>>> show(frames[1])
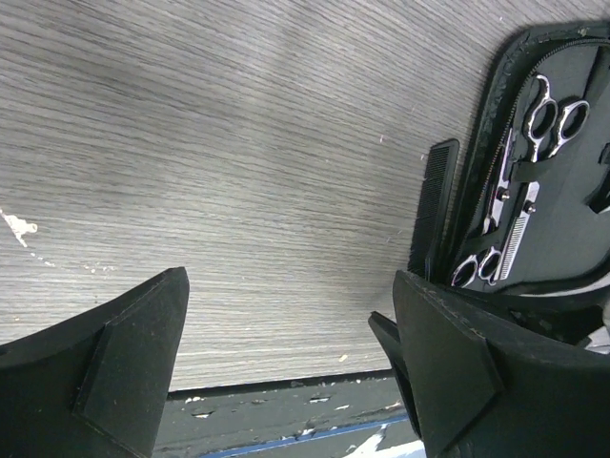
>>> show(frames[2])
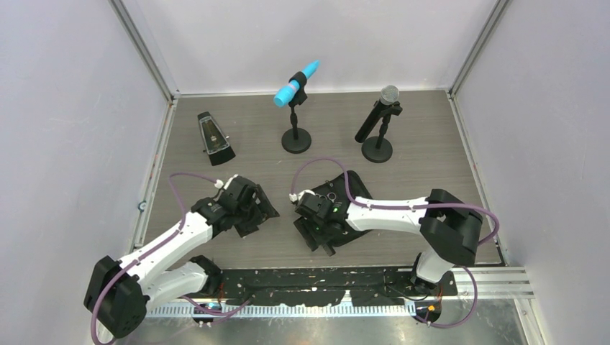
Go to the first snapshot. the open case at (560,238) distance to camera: 0.34 m
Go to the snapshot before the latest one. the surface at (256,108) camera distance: 0.17 m
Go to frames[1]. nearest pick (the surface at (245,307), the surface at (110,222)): the surface at (110,222)
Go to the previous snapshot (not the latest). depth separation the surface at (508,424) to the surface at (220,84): 0.09 m
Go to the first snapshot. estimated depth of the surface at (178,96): 0.16 m
